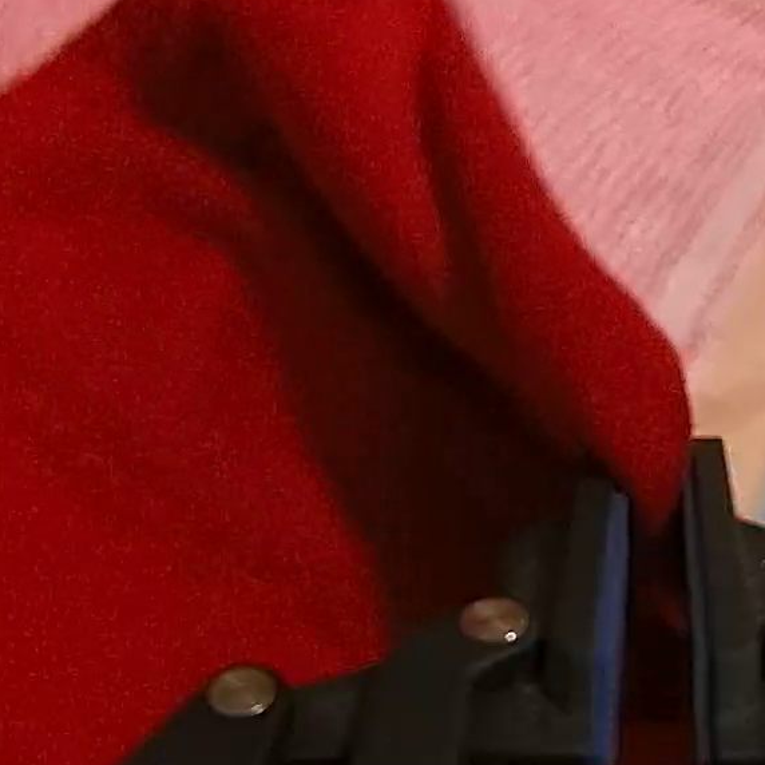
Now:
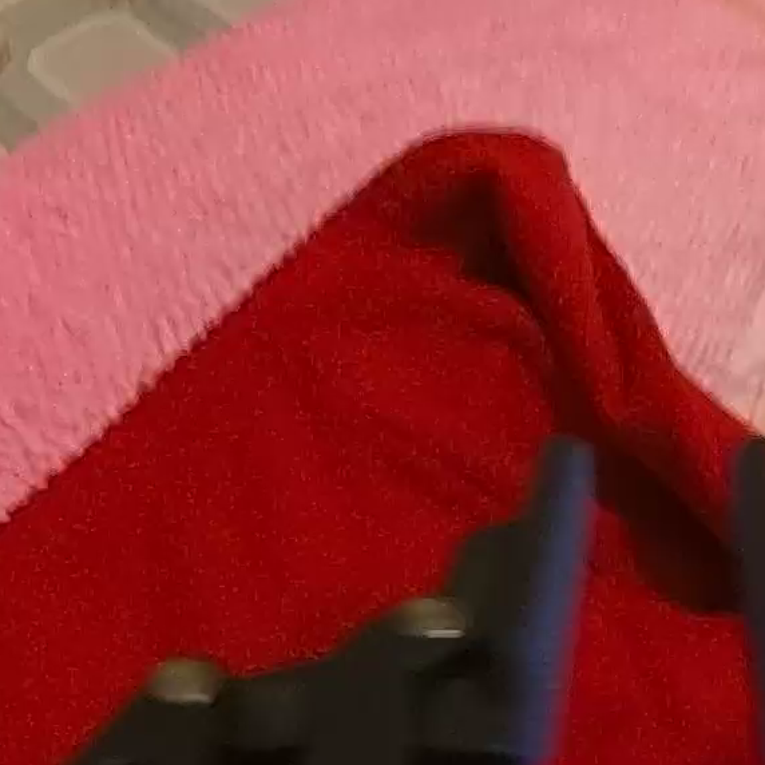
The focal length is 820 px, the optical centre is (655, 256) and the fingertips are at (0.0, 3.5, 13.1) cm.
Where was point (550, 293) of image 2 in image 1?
[333, 158]
